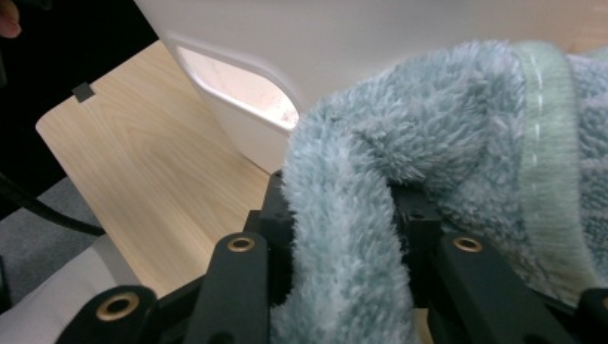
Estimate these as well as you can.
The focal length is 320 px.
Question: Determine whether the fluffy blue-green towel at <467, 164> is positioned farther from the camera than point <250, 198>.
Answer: No.

